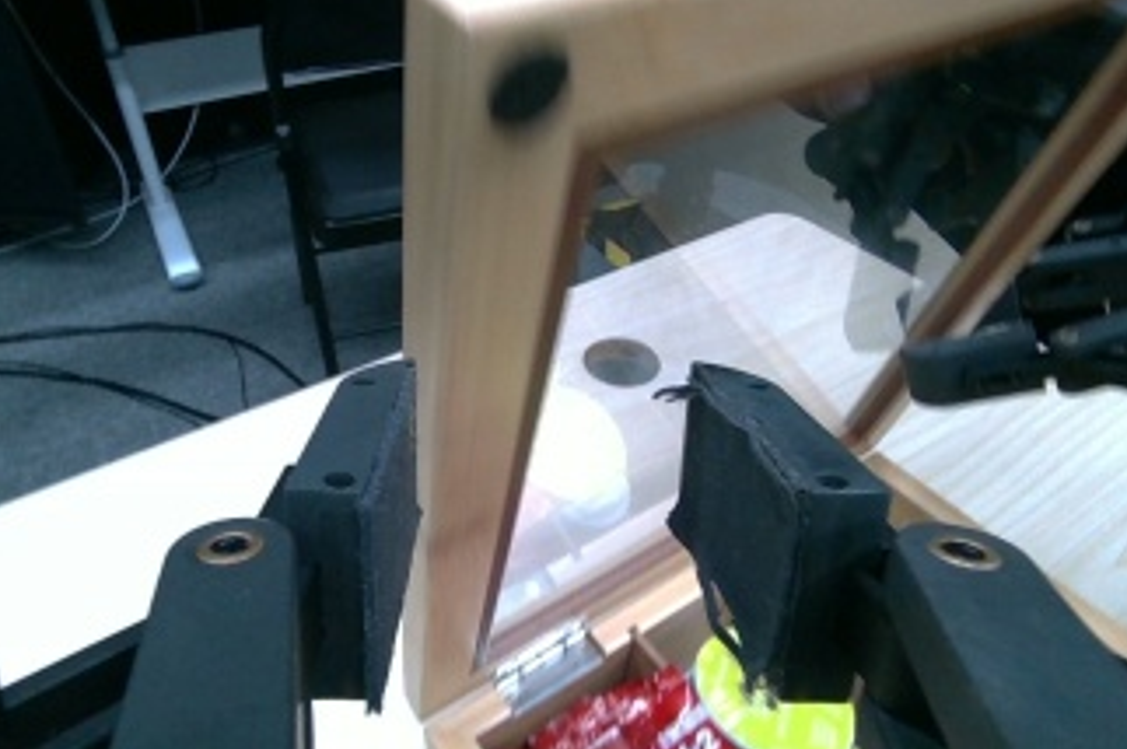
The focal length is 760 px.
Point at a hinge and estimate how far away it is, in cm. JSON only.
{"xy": [558, 659], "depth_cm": 26.3}
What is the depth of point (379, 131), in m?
1.27
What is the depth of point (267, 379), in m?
1.46
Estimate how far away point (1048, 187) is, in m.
0.22
